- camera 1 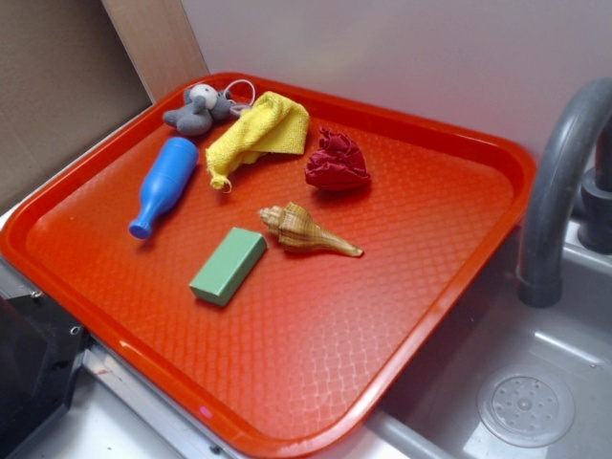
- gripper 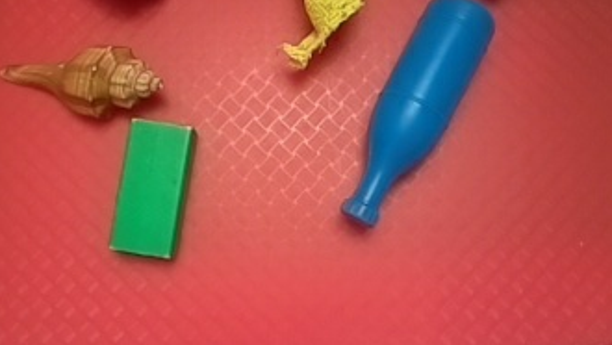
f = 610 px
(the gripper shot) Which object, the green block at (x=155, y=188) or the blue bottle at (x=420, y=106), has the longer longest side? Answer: The blue bottle.
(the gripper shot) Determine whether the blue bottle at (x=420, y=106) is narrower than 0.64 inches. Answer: No.
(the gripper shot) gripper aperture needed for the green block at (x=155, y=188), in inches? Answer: About 1.3 inches.
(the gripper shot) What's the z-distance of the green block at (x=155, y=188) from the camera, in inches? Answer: About 11.1 inches.
